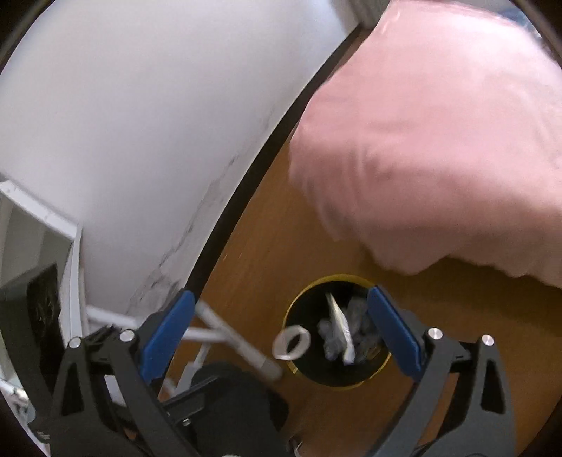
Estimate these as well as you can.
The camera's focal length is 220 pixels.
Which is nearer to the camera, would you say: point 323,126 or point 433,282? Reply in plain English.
That's point 323,126.
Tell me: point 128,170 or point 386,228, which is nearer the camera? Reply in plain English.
point 386,228
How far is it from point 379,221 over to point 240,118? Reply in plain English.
33.3 inches or so.
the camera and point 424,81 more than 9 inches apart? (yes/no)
Yes.
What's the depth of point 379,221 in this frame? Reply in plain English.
It's 12.4 inches away.
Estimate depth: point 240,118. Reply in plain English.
Its depth is about 35.2 inches.
